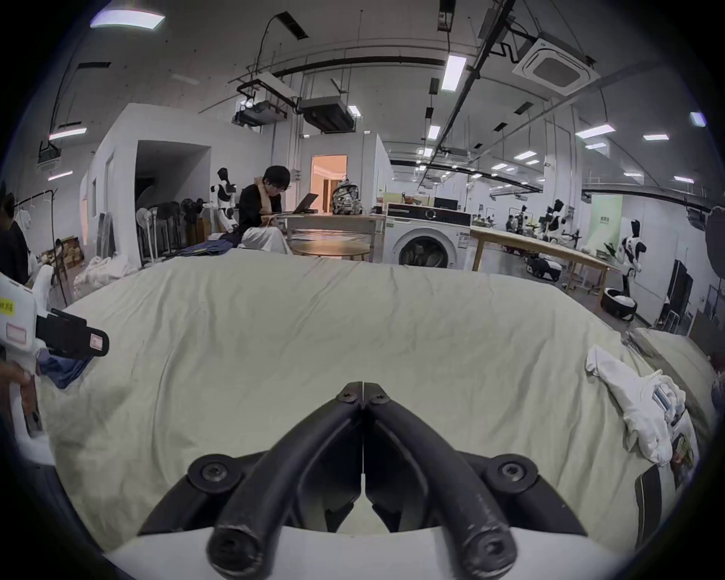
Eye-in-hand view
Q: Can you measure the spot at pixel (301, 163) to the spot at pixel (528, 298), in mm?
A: 7027 mm
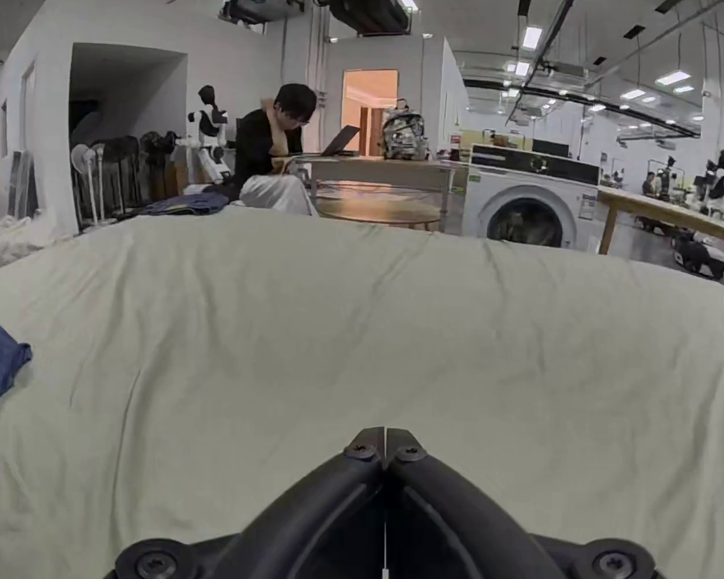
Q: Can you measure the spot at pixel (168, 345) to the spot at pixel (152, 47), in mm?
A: 5138 mm
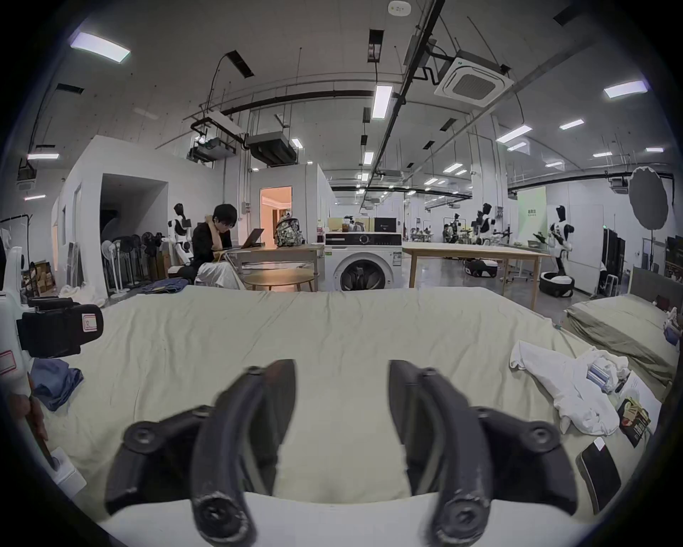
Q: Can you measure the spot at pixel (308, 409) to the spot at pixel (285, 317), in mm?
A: 408 mm
